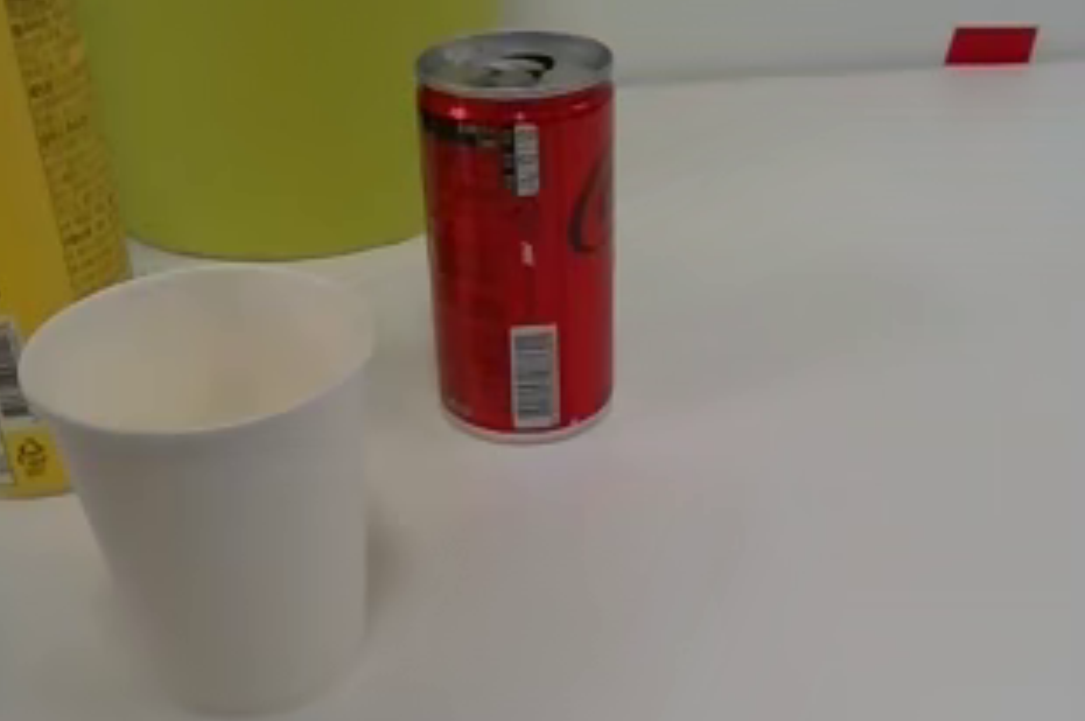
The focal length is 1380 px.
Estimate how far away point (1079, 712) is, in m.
0.304
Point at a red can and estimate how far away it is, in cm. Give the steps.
Pixel: (523, 236)
Opposite edges: (516, 33), (516, 439)
Span in pixels = 439 - 33 = 406 px
Actual span ≈ 11.1 cm
Distance = focal length · actual span / span in pixels = 1380 · 11.1 / 406 = 37.7 cm
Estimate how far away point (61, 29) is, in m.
0.332
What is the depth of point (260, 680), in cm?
30.2
